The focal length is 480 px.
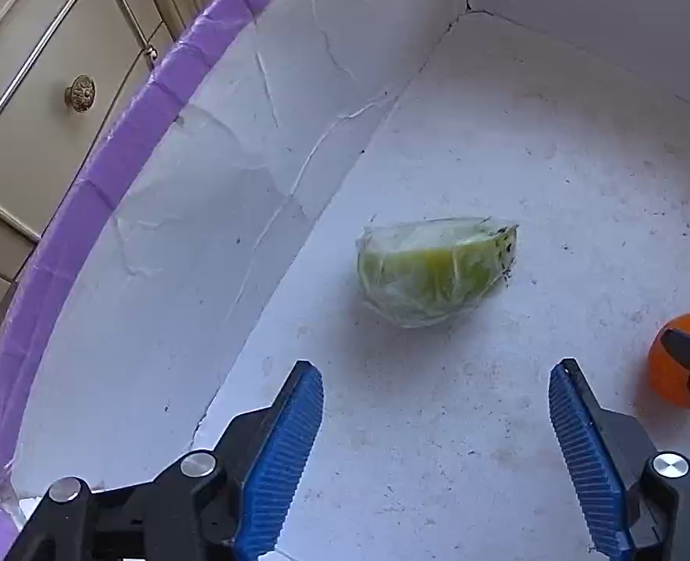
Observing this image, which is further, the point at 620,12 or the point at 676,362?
the point at 620,12

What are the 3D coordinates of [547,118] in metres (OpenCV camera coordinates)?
(0.099, -0.081, 0.214)

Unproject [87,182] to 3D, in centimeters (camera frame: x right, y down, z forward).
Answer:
(-6.2, -2.1, 10.0)

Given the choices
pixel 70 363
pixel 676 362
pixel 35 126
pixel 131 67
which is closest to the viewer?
pixel 70 363

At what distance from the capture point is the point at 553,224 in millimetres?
198

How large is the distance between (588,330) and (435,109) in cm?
12.9

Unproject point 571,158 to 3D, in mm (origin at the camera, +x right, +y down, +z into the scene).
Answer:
(107, -58, 206)

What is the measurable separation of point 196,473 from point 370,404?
11.8 cm

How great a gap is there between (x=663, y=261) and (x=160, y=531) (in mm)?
215

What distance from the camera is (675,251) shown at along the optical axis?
183 mm

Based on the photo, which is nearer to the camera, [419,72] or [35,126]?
[419,72]

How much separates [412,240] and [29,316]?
11.5 cm

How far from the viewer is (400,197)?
21.3cm

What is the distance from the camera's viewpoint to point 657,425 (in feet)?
0.536

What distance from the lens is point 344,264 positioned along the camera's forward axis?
0.681 ft

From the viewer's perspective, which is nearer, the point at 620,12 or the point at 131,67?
the point at 620,12

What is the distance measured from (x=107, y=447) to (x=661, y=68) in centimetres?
30.4

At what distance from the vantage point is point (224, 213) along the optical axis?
157 millimetres

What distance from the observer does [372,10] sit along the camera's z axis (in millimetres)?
170

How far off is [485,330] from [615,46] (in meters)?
0.172

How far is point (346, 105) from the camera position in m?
0.195

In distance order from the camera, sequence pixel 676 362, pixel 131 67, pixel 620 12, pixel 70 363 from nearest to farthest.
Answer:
pixel 70 363
pixel 676 362
pixel 620 12
pixel 131 67

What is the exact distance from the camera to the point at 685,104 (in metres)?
0.204
